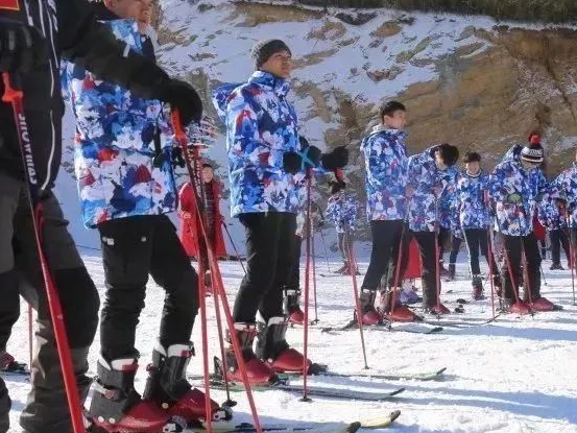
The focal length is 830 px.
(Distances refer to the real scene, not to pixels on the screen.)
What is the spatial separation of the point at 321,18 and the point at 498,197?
52.3 feet

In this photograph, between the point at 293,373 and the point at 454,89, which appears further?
the point at 454,89

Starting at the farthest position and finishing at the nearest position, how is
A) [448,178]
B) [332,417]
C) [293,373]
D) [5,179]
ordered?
[448,178], [293,373], [332,417], [5,179]

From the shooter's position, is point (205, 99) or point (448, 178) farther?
point (205, 99)

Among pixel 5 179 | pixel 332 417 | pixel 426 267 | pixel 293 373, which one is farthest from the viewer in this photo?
pixel 426 267

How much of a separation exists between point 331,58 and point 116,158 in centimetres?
2022

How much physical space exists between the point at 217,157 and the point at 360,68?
4.62 meters

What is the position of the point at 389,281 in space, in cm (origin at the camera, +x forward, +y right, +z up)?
(843, 103, -66)

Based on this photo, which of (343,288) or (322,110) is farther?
(322,110)

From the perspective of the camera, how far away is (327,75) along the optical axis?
22.9m

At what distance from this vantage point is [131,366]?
11.4 ft

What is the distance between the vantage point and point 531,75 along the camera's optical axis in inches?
903

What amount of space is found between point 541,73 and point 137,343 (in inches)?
755

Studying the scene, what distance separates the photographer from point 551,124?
2279 centimetres

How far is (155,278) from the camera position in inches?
142

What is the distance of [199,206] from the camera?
357cm

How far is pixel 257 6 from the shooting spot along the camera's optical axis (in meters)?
23.7

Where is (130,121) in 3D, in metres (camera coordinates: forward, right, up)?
(3.59, -0.65, 0.40)

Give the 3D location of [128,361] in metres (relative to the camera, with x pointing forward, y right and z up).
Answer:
(3.46, -0.63, -0.58)

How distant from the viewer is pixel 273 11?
77.8 feet

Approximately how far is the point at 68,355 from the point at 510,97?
2188cm

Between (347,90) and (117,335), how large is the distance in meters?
19.7

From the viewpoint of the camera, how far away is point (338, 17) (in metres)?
23.7
